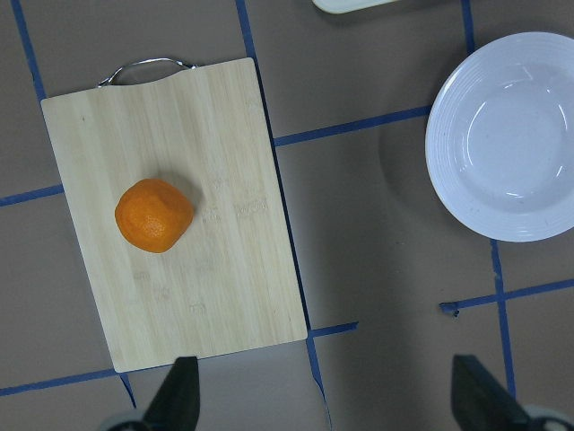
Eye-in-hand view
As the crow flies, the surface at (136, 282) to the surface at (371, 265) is 11in.
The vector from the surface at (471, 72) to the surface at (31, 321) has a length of 23in.
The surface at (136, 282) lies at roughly 20in from the camera.
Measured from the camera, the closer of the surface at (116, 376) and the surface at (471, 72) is the surface at (471, 72).
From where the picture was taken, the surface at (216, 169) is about 19in away.
